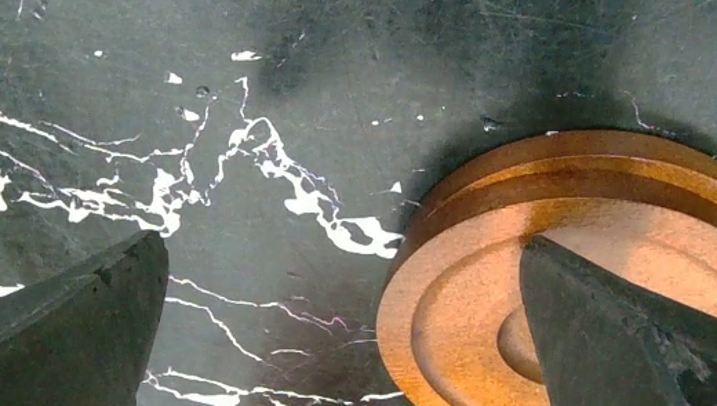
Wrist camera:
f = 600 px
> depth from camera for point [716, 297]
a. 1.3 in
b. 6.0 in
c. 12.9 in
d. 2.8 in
b. 6.0 in
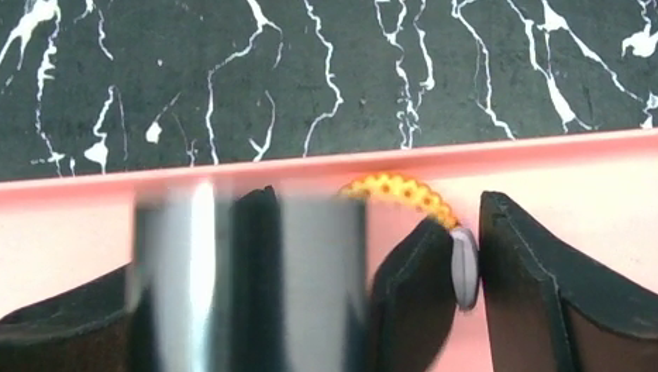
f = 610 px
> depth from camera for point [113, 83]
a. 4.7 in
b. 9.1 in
b. 9.1 in
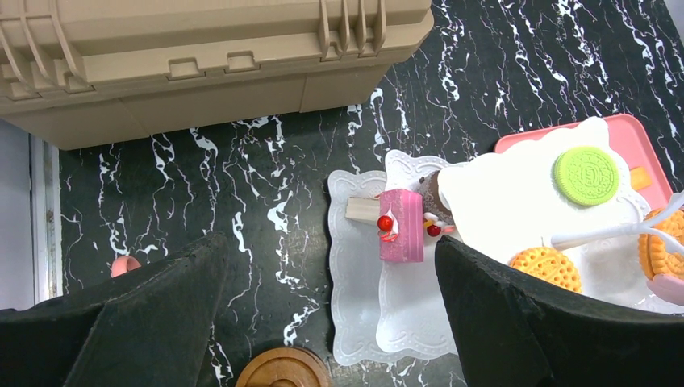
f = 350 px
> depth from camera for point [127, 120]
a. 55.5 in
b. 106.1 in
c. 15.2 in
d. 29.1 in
c. 15.2 in
